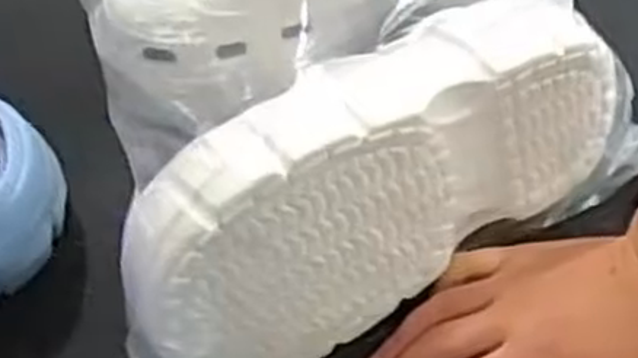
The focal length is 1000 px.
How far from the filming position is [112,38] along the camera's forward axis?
529mm

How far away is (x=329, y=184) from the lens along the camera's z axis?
16.72 inches

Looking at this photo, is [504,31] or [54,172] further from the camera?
[54,172]

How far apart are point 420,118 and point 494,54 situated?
5.2 centimetres

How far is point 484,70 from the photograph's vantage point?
0.443 meters

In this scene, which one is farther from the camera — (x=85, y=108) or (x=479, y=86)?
(x=85, y=108)

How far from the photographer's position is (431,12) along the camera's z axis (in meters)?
0.505

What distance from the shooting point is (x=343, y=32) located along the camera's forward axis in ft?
1.725

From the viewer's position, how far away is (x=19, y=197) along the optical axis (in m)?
0.491

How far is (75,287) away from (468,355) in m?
0.220

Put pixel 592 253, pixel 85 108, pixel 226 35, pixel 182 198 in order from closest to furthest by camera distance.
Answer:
pixel 182 198, pixel 592 253, pixel 226 35, pixel 85 108

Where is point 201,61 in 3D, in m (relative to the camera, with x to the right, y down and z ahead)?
(-0.060, -0.061, 0.527)

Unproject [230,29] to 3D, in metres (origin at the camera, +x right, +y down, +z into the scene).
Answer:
(-0.044, -0.076, 0.518)

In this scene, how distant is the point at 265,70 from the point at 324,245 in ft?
0.430

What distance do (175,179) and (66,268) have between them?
0.147 metres

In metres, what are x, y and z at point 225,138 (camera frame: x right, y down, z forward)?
(-0.039, -0.017, 0.433)

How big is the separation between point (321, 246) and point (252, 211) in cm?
4.1

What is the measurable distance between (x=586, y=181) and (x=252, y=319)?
0.183 meters

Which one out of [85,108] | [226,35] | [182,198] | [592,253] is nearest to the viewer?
[182,198]

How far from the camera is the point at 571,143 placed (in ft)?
1.601

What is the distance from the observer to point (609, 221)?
1.698 ft

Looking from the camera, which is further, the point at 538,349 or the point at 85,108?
the point at 85,108

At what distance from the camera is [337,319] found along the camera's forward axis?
1.511 feet
